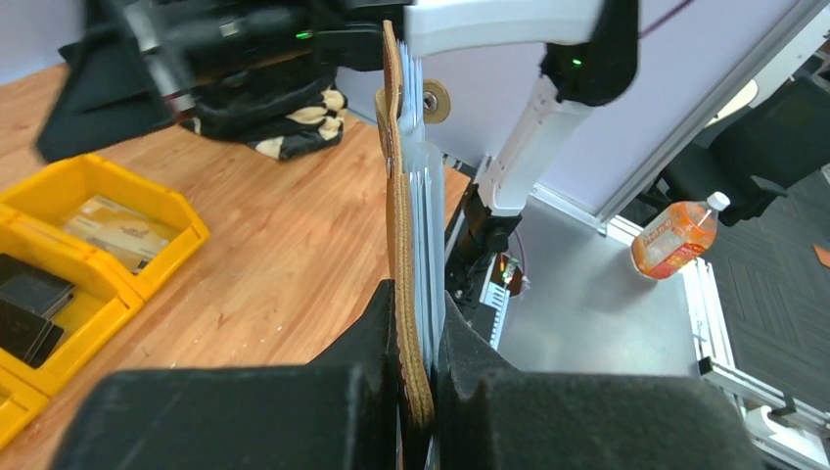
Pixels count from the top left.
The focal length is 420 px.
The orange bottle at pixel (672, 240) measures 0.103 m across.
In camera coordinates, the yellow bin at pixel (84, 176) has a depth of 0.533 m.
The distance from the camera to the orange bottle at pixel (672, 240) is 0.792 m.
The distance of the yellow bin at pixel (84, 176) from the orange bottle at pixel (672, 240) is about 0.944 m.
